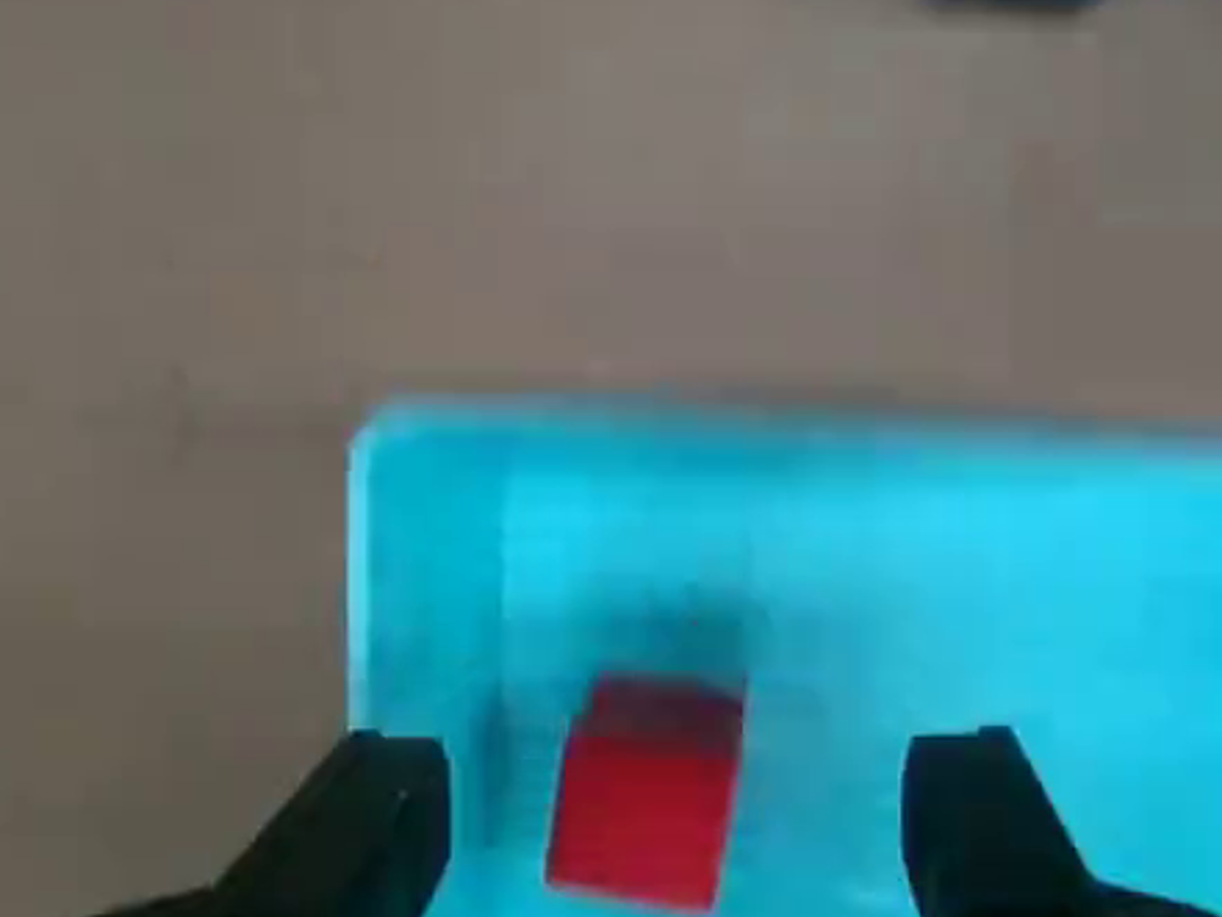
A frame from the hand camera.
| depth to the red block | 292 mm |
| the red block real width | 47 mm |
